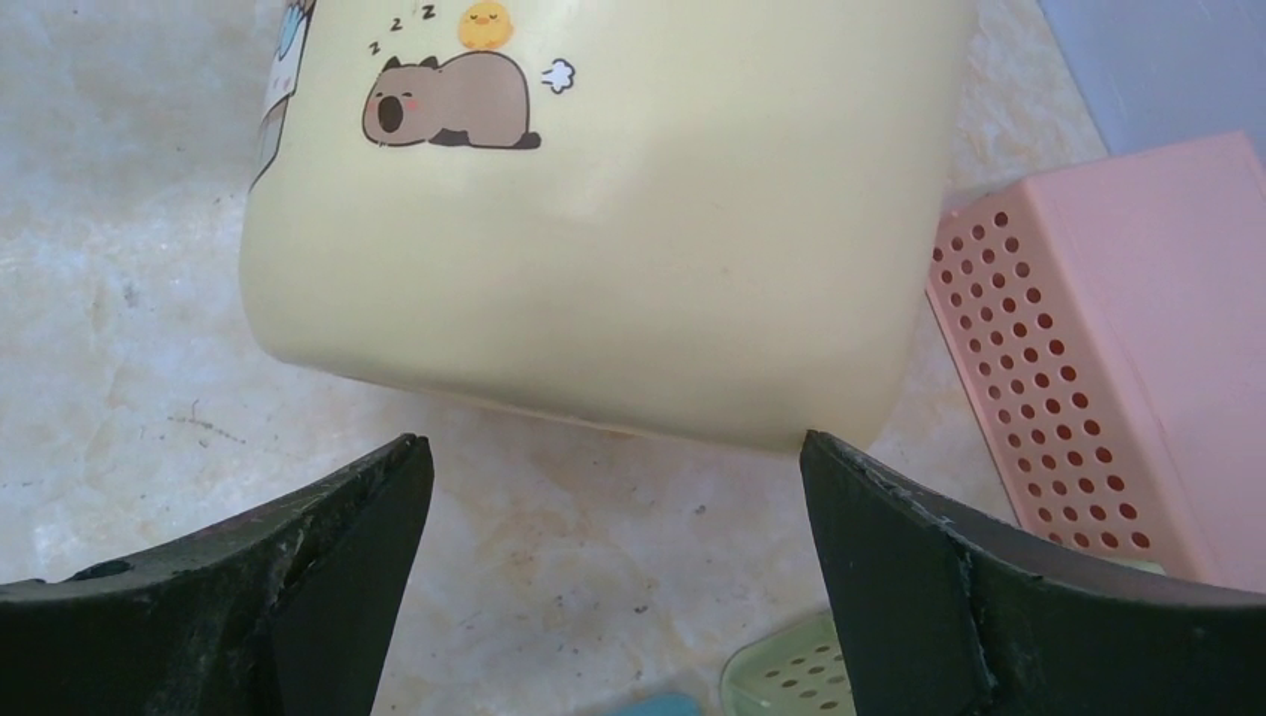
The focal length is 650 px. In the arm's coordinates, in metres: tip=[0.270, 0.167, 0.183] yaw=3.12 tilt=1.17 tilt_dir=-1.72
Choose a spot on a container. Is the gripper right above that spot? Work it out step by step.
Container: at (594, 208)
Spot straight below the gripper: (616, 451)
Gap right in the image ≈ -0.015 m
Gap up in the image ≈ 0.041 m
Image right, in the arm's axes = (cos(yaw), sin(yaw)) = (cos(3.12), sin(3.12)) = (-1.000, 0.022)
Image up, in the arm's axes = (-sin(yaw), cos(yaw)) = (-0.022, -1.000)
Move = gap right × image right + gap up × image up = -0.015 × (-1.000, 0.022) + 0.041 × (-0.022, -1.000) = (0.014, -0.041) m
Goal = tip + move = (0.270, 0.167) + (0.014, -0.041) = (0.284, 0.126) m
Length of the move = √(0.014² + (-0.041)²) = 0.043 m
Lined up (within 0.02 m)? 0.043 ≥ 0.02, so no
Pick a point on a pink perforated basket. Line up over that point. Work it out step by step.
Pink perforated basket: at (1096, 284)
Spot straight below the gripper: (616, 451)
Gap right in the image ≈ 0.276 m
Gap up in the image ≈ 0.110 m
Image right, in the arm's axes = (cos(yaw), sin(yaw)) = (cos(3.12), sin(3.12)) = (-1.000, 0.022)
Image up, in the arm's axes = (-sin(yaw), cos(yaw)) = (-0.022, -1.000)
Move = gap right × image right + gap up × image up = 0.276 × (-1.000, 0.022) + 0.110 × (-0.022, -1.000) = (-0.278, -0.104) m
Goal = tip + move = (0.270, 0.167) + (-0.278, -0.104) = (-0.008, 0.063) m
Length of the move = √((-0.278)² + (-0.104)²) = 0.297 m
Lined up before the move (within 0.02 m)? 0.297 ≥ 0.02, so no
